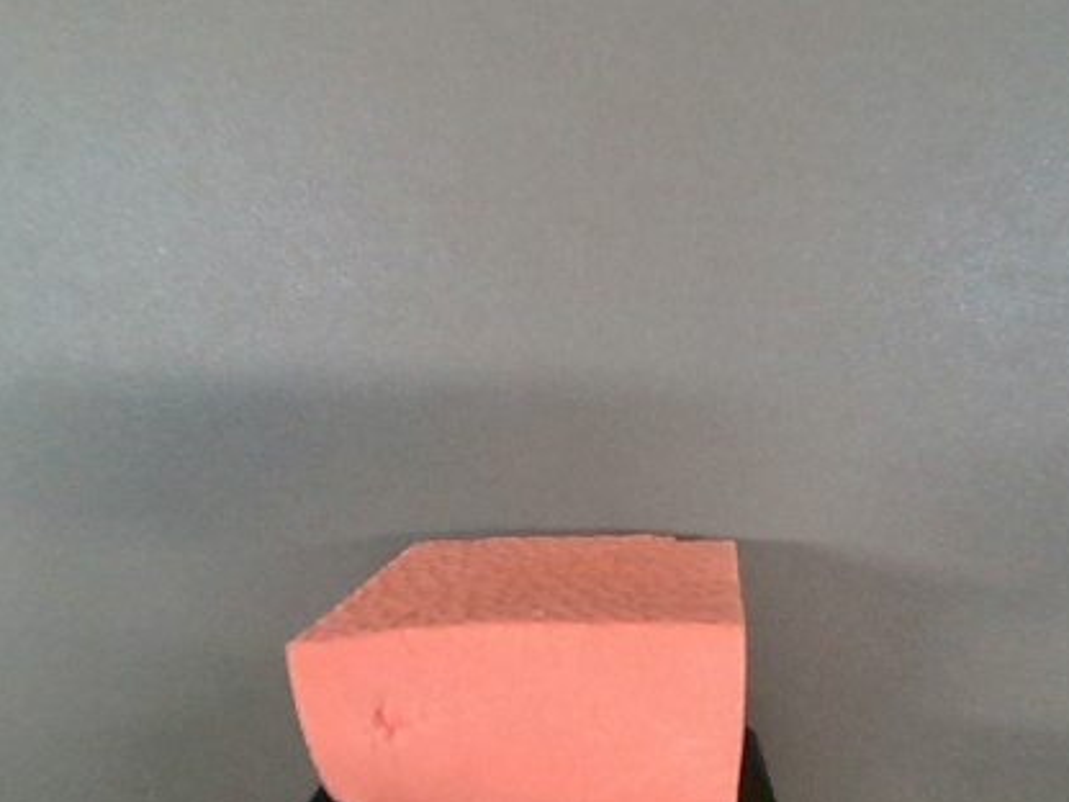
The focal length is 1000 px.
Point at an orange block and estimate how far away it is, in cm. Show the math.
Location: (520, 708)
Edge pixels: (322, 780), (736, 780)
Span in pixels = 736 − 322 = 414 px
Actual span ≈ 5.3 cm
Depth = focal length × actual span / span in pixels = 1000 × 5.3 / 414 = 12.8 cm
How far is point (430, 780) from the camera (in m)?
0.124
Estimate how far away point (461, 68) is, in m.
0.195
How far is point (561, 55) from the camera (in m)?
0.192
